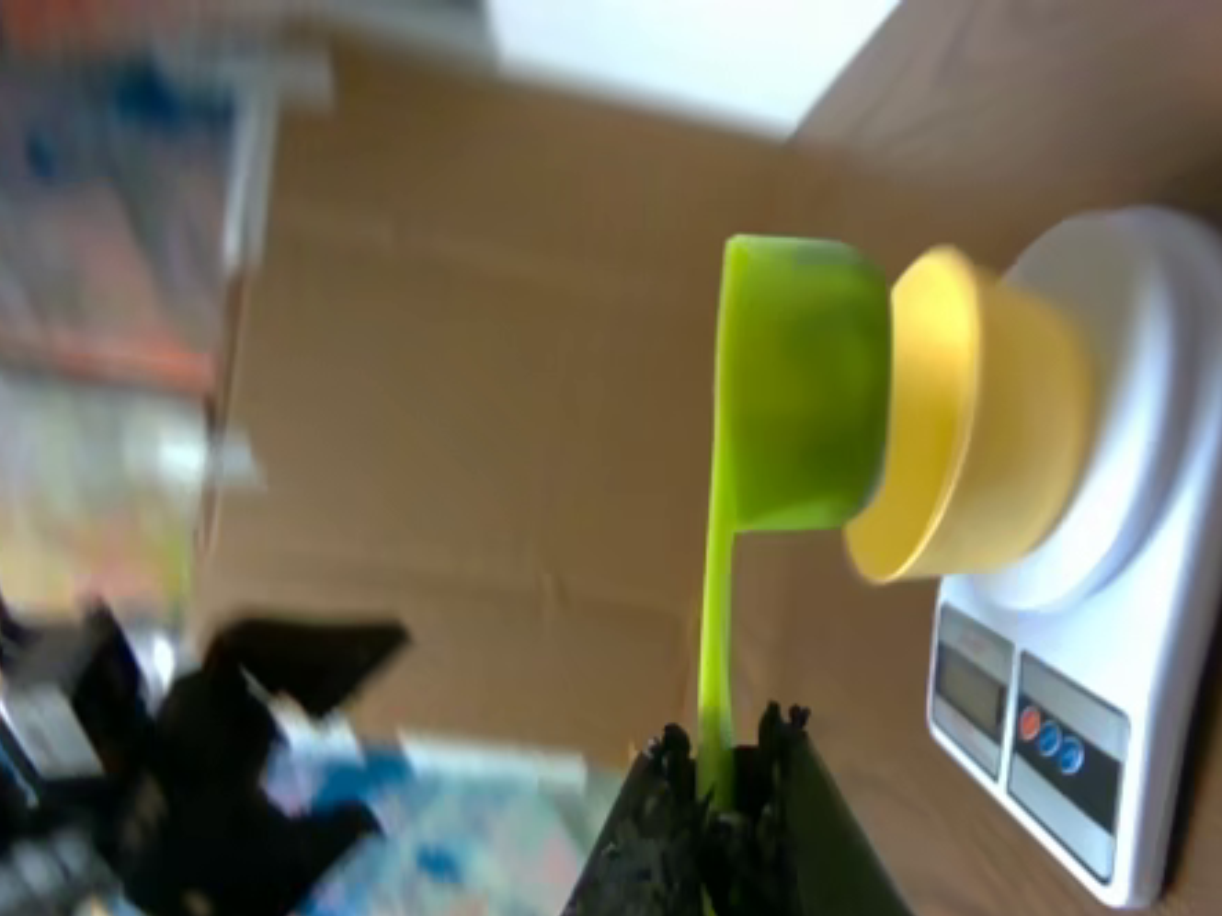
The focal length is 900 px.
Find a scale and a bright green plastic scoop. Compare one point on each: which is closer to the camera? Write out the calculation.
Scale: at (1074, 633), depth ≈ 29.8 cm
Bright green plastic scoop: at (804, 340), depth ≈ 11.7 cm
Compare the depths: 11.7 < 29.8
Closer to the camera: bright green plastic scoop
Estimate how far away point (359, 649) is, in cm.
40.3
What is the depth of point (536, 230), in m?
1.044
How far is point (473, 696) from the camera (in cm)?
110.4
